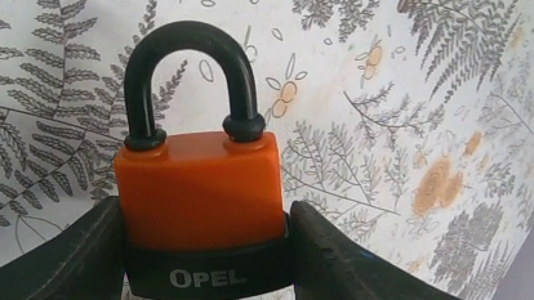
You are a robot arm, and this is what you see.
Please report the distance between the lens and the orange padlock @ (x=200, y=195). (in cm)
Roughly 12.6 cm.
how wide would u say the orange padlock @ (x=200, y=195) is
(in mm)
Roughly 40 mm.
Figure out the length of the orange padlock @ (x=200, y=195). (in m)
Roughly 0.070 m.
